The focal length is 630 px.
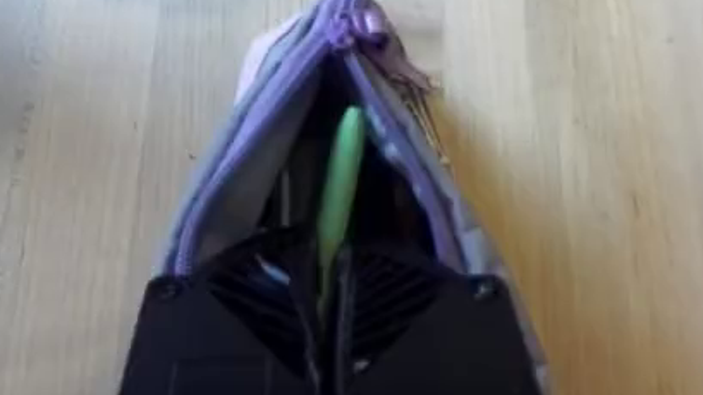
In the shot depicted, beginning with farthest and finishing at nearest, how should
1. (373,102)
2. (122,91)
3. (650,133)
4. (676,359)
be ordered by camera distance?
(650,133), (676,359), (122,91), (373,102)

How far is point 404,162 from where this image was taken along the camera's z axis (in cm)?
20.7

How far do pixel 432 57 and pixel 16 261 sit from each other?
20.8 centimetres

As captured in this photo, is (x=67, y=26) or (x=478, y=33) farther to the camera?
(x=478, y=33)

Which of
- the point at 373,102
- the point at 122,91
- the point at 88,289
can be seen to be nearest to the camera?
the point at 373,102

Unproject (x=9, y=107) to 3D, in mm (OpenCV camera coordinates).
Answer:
(-141, -37, 255)

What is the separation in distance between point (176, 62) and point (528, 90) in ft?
0.568

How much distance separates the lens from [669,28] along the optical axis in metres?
0.359

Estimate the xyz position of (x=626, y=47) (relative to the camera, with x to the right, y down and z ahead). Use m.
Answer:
(0.148, -0.081, 0.347)

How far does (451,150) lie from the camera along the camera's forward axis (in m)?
0.302

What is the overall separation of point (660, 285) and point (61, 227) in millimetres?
275

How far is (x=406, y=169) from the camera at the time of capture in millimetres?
207

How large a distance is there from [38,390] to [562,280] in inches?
9.01

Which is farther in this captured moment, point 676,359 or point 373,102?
point 676,359

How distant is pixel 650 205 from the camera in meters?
0.323

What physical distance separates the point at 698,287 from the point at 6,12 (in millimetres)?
346

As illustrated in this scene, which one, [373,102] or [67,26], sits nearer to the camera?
[373,102]

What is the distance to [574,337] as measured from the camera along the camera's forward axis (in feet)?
0.957

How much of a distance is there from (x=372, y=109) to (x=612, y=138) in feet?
0.571

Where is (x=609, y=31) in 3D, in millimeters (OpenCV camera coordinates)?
(138, -89, 347)

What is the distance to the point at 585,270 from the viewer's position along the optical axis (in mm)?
303

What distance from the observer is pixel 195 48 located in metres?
0.283

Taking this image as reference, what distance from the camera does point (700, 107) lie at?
1.144ft
